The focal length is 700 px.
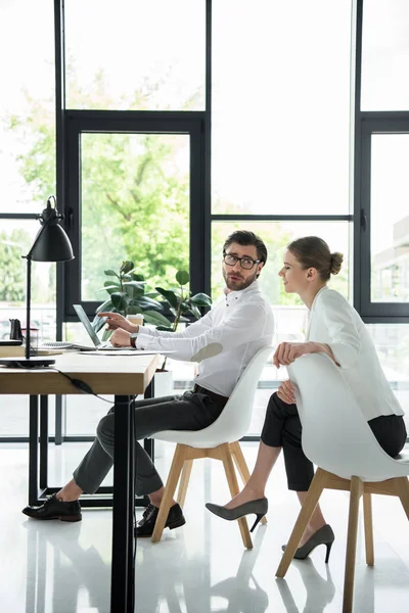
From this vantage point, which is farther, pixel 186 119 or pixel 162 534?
pixel 186 119

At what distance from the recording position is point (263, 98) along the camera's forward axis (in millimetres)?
4680

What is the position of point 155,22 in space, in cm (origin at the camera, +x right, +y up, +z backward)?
(-32, 187, -463)

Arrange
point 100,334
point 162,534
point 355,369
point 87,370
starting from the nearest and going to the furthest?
point 87,370
point 355,369
point 162,534
point 100,334

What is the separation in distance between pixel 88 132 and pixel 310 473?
295 centimetres

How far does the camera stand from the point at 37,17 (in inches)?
180

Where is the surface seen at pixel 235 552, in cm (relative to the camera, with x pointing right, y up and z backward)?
(12, -93, -265)

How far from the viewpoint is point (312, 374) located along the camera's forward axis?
2.07m

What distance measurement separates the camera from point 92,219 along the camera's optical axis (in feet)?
15.3

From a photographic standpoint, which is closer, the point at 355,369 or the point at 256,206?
the point at 355,369

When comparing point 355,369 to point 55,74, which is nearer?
point 355,369

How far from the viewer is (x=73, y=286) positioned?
465 centimetres

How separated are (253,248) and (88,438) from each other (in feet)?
7.47

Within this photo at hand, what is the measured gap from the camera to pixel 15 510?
317 centimetres

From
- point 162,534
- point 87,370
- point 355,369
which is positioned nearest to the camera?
point 87,370

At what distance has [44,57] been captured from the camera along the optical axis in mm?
4602

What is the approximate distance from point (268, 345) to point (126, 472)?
104 centimetres

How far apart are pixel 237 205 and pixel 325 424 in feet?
9.10

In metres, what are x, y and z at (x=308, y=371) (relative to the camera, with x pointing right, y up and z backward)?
(0.31, -0.19, -2.08)

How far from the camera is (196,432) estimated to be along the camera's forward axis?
2635 millimetres

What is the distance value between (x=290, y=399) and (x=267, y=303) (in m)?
0.52

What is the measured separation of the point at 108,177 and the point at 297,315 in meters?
1.55

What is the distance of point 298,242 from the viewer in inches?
101
